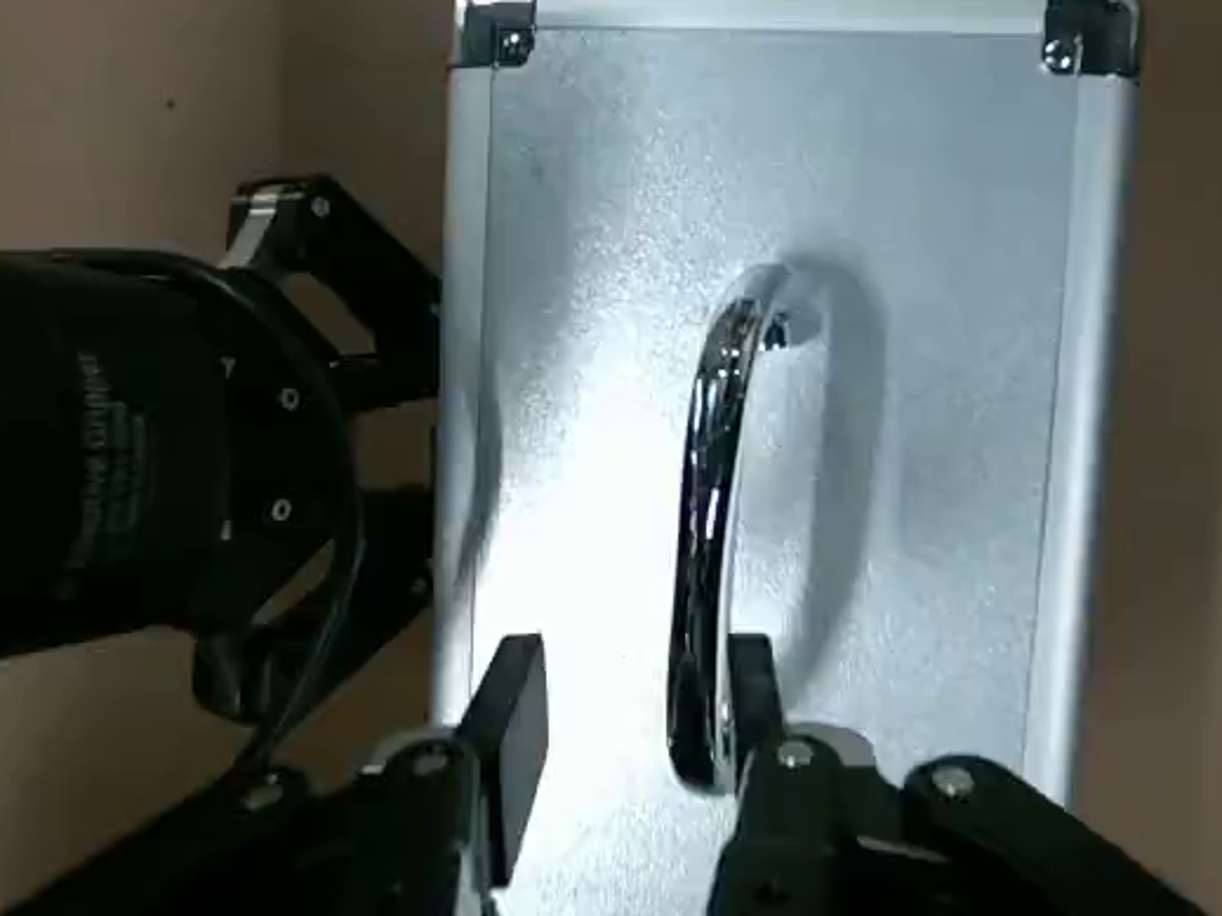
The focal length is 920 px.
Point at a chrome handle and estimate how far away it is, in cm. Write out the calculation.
Position in the image: (759, 316)
Endpoints: (683, 780), (765, 266)
Size in pixels = sqrt((765 - 683)^2 + (780 - 266)^2) = 520 px
Physical size: about 10.7 cm
Distance from the camera = focal length * physical size / size in pixels = 920 * 10.7 / 520 = 18.9 cm
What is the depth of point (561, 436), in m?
0.220
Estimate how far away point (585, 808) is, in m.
0.223
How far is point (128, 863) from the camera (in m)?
0.091
